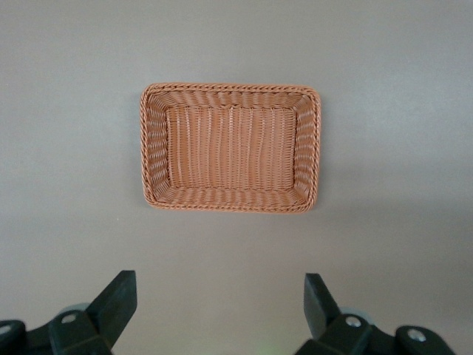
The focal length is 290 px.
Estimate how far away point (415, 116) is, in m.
0.594
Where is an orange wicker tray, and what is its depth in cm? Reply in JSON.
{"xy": [227, 147], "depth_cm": 60.8}
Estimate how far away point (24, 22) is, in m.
0.586
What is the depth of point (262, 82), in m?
0.591
